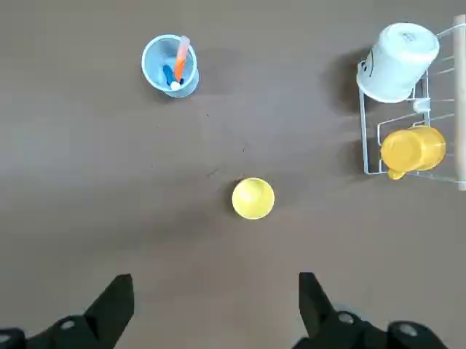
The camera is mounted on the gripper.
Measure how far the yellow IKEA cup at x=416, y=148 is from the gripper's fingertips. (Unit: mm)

397 mm

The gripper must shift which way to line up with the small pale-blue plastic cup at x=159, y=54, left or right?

Left

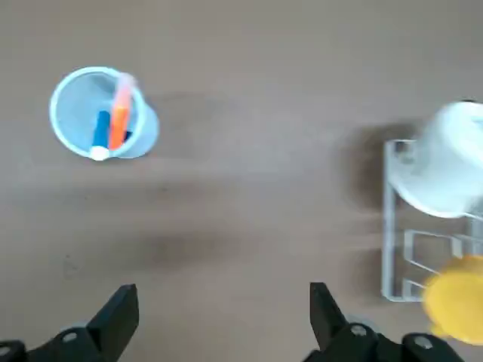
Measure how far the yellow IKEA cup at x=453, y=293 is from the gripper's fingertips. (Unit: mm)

247 mm

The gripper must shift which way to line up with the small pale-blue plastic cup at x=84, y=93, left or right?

Left

